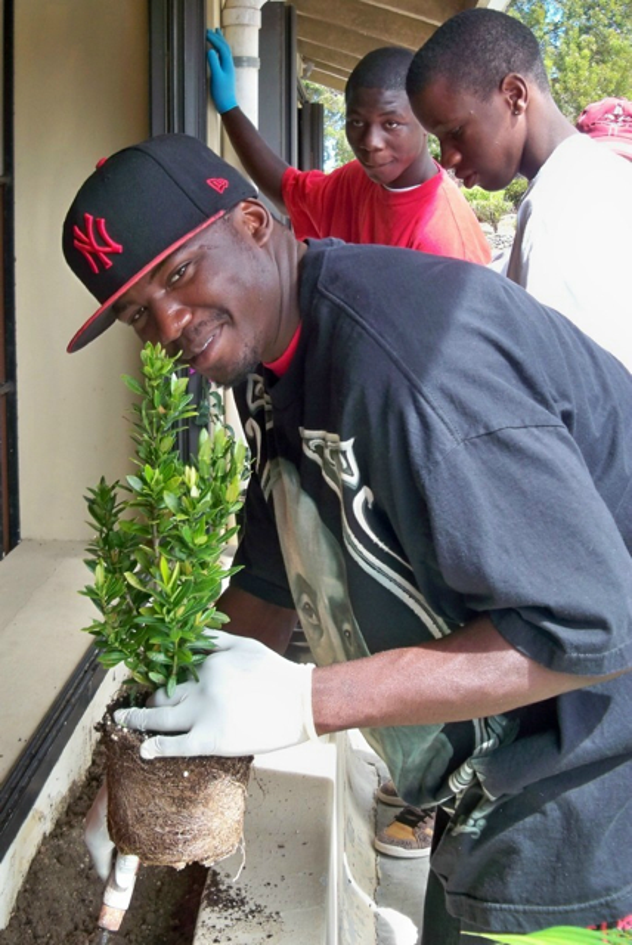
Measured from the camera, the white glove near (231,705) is one hundred sixty-seven centimetres away.
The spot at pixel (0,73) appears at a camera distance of three hundred six centimetres.
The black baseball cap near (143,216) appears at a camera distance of one hundred sixty-five centimetres.
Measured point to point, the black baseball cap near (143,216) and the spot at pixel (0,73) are one hundred fifty-six centimetres apart.
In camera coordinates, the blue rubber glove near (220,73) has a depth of three hundred twenty-seven centimetres.
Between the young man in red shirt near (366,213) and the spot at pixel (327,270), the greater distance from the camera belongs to the young man in red shirt near (366,213).
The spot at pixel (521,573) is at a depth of one hundred fifty-four centimetres.
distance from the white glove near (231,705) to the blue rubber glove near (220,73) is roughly one hundred ninety-five centimetres
